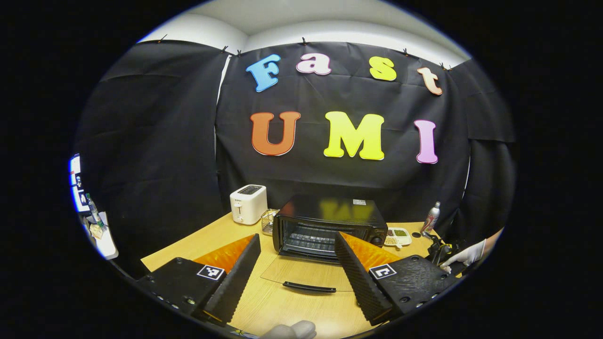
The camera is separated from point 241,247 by 10.7 centimetres.
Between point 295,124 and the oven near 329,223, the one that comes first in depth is the oven near 329,223.
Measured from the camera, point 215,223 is 56.0 centimetres away.
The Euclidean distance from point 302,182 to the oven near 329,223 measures 44.7 centimetres.
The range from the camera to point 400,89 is 63.0 centimetres.
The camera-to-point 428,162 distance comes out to 62.6 centimetres.
